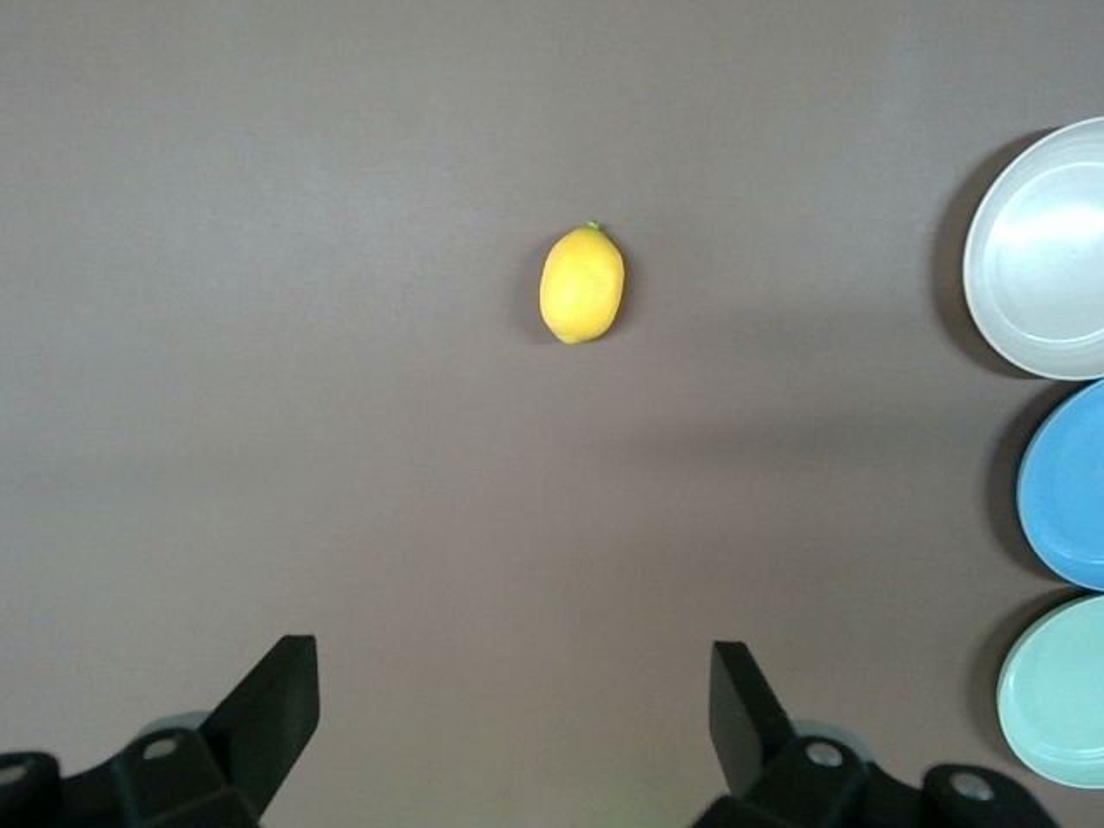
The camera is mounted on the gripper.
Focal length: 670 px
How is the lemon positioned relative to the camera? Give its x, y, z in millimetres, where the axes are x right, y down, z forward.
=> (19, -113, 492)
